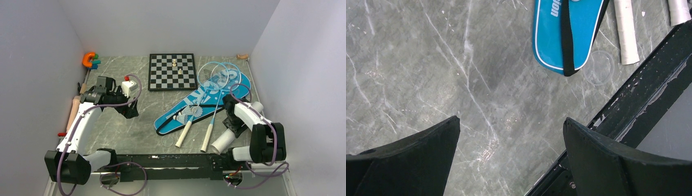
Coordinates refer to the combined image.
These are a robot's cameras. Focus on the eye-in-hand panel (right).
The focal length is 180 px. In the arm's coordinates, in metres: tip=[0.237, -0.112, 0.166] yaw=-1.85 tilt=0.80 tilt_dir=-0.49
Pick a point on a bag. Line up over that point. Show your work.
Bag: pixel (549, 39)
Where the gripper would land: (495, 99)
Offset right in the picture ≈ 0.087 m
Offset up in the picture ≈ 0.101 m
Picture right, in the arm's axes = (cos(yaw), sin(yaw)) = (cos(-1.85), sin(-1.85)) = (-0.276, -0.961)
Picture up, in the arm's axes = (-sin(yaw), cos(yaw)) = (0.961, -0.276)
Move = offset right × picture right + offset up × picture up = 0.087 × (-0.276, -0.961) + 0.101 × (0.961, -0.276) = (0.073, -0.111) m
Target = tip + move = (0.237, -0.112) + (0.073, -0.111) = (0.310, -0.223) m
Distance to move = √(0.073² + (-0.111)²) = 0.133 m
Lined up to begin with (within 0.02 m)? 0.133 ≥ 0.02, so no
